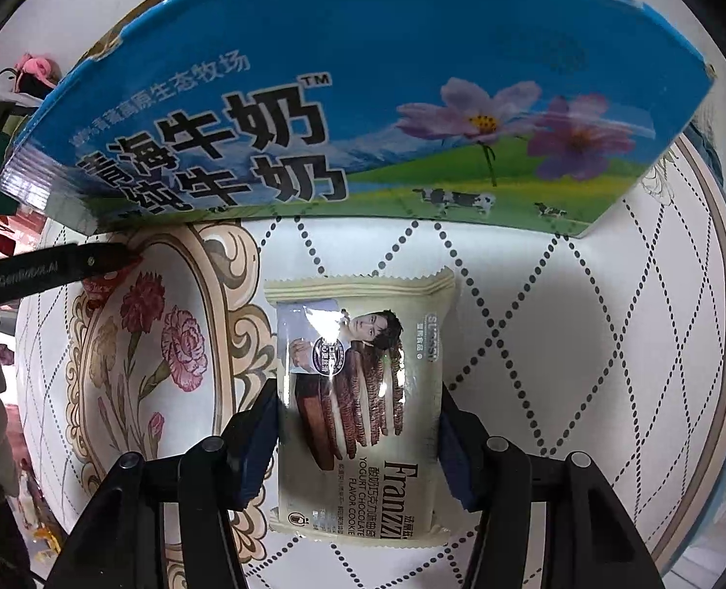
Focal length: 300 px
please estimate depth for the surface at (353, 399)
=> Looks like 0.097 m.
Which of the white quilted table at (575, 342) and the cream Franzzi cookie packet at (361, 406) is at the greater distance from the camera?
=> It would be the white quilted table.
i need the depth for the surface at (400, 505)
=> Approximately 0.087 m.
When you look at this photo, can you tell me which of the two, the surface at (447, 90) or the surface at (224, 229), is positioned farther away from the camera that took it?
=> It's the surface at (224, 229).
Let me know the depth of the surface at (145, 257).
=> The depth is 0.188 m.
